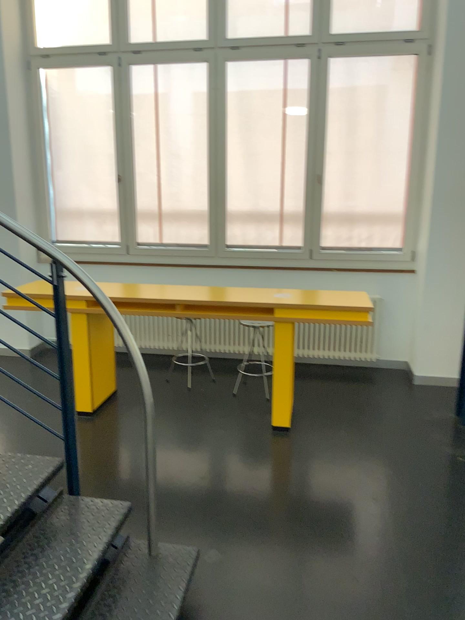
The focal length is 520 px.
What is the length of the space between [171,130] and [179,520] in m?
3.53

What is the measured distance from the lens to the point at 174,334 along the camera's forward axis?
4.86 meters

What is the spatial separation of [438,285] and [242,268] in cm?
173

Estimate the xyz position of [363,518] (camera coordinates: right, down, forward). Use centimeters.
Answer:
(65, 107, 256)

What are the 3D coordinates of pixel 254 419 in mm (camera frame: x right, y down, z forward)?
(161, 820, 3654)

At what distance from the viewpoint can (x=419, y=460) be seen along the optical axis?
3.10 metres

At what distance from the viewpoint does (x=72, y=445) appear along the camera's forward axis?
222cm

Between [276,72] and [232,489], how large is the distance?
352cm

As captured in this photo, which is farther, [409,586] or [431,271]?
[431,271]

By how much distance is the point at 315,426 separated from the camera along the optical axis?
3553 millimetres

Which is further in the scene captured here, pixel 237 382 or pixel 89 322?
pixel 237 382

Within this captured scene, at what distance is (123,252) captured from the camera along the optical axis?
498cm

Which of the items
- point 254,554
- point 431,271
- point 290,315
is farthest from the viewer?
point 431,271

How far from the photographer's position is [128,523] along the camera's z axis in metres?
2.44

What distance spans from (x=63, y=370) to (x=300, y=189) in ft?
10.4

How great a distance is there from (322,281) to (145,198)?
187cm

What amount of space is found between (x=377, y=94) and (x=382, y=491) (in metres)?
3.29

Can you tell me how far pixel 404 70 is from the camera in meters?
4.32

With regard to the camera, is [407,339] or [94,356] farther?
[407,339]

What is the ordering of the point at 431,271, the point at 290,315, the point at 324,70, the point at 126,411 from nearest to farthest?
1. the point at 290,315
2. the point at 126,411
3. the point at 431,271
4. the point at 324,70

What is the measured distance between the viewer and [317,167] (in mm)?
4605

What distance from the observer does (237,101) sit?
464 centimetres

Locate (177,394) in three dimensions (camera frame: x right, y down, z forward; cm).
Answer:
(-43, 72, 407)
